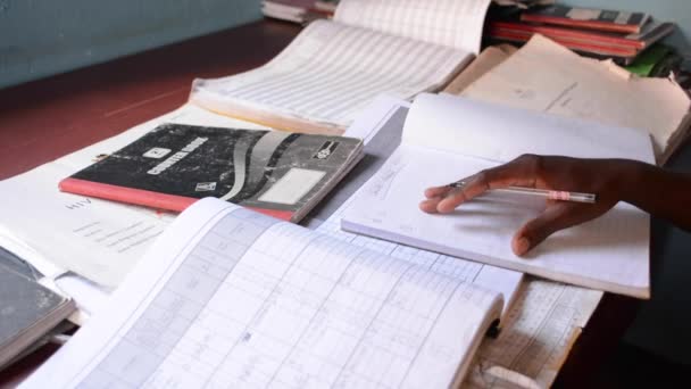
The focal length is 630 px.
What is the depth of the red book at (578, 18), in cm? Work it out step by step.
Opposite edges: (523, 12), (646, 23)
Actual size ≈ 23.2 cm
Size in the image = √((646 - 523)² + (23 - 12)²) = 123 px
Depth = focal length × actual size / size in the image = 630 × 23.2 / 123 = 118.8 cm
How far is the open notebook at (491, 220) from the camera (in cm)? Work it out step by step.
Opposite edges: (344, 203), (649, 266)
Actual size ≈ 33.4 cm
Size in the image = √((649 - 344)² + (266 - 203)²) = 311 px
Depth = focal length × actual size / size in the image = 630 × 33.4 / 311 = 67.7 cm
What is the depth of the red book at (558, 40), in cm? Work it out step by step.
Opposite edges: (490, 31), (636, 55)
Actual size ≈ 26.5 cm
Size in the image = √((636 - 490)² + (55 - 31)²) = 148 px
Depth = focal length × actual size / size in the image = 630 × 26.5 / 148 = 112.8 cm
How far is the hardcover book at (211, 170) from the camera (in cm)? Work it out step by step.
Opposite edges: (59, 187), (363, 145)
Actual size ≈ 36.0 cm
Size in the image = √((363 - 59)² + (187 - 145)²) = 307 px
Depth = focal length × actual size / size in the image = 630 × 36.0 / 307 = 73.9 cm
